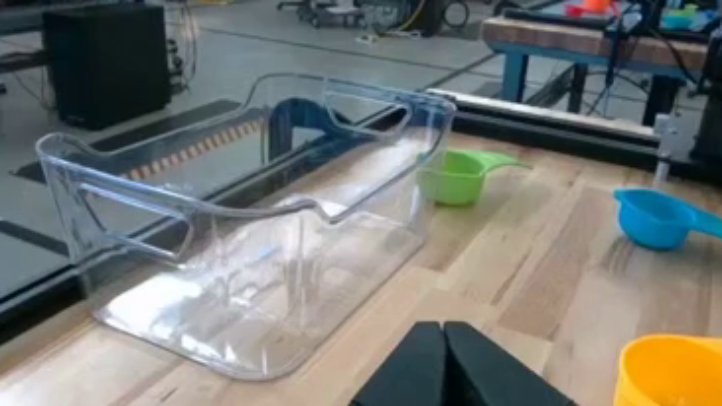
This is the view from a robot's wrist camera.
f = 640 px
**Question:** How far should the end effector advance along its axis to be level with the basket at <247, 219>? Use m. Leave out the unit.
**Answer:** 0.193

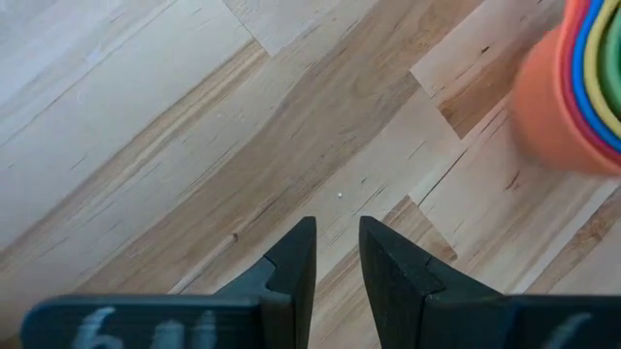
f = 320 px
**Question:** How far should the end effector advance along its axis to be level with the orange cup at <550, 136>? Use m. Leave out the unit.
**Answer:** 0.030

